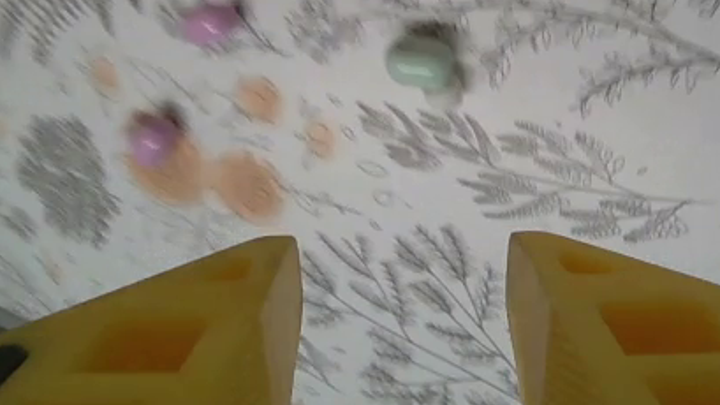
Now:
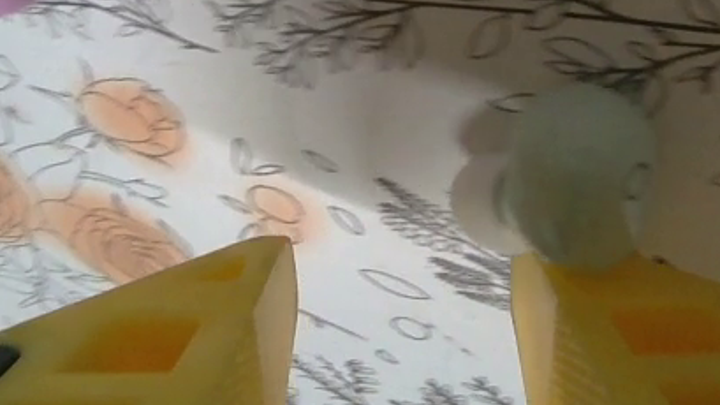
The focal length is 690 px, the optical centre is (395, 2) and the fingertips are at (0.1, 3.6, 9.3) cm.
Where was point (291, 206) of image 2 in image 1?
[325, 132]
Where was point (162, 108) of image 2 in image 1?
[272, 90]
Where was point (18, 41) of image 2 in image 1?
[212, 69]
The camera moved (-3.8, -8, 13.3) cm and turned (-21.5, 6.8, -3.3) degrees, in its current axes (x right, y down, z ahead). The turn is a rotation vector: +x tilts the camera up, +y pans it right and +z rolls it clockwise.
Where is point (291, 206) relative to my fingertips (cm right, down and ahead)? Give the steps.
In image 1: (325, 132)
Lens distortion: small
Without the rotation = (325, 132) rotated by (21.5, -6.8, 3.3) degrees = (240, -137)
Parallax in y = -137 − 206 = -343 px
Pixels from centre = -137 − 2 = -139 px
Depth = (focal length × move down − pixels from centre × move ahead) / parallax = (690 × (-8) − (-139) × 13.3) / (-343) = (-5520 − (-1848.7)) / (-343) = -3671.3 / (-343) = 10.7 cm
Right of the camera = (x − centre x) × depth / focal length = (291 − 395) × 10.7 / 690 = -1.6 cm
Down from the camera = (y − centre y) × depth / focal length = (206 − 2) × 10.7 / 690 = 3.2 cm
Offset = (right, down, depth) − fingertips = (-1.6, 3.2, 10.7) − (0.1, 3.6, 9.3) = (-1.7, -0.4, 1.4) cm
Would the fingertips close on that exact spot? maybe
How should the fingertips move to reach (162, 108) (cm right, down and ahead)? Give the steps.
In image 1: (272, 90)
Lens distortion: small
Without the rotation = (272, 90) rotated by (21.5, -6.8, 3.3) degrees = (183, -185)
Parallax in y = -185 − 108 = -293 px
Pixels from centre = -185 − 2 = -187 px
Depth = (focal length × move down − pixels from centre × move ahead) / parallax = (690 × (-8) − (-187) × 13.3) / (-293) = (-5520 − (-2487.1)) / (-293) = -3032.9 / (-293) = 10.4 cm
Right of the camera = (x − centre x) × depth / focal length = (162 − 395) × 10.4 / 690 = -3.5 cm
Down from the camera = (y − centre y) × depth / focal length = (108 − 2) × 10.4 / 690 = 1.6 cm
Offset = (right, down, depth) − fingertips = (-3.5, 1.6, 10.4) − (0.1, 3.6, 9.3) = (-3.6, -2.0, 1.1) cm
Would the fingertips close on that exact spot? no
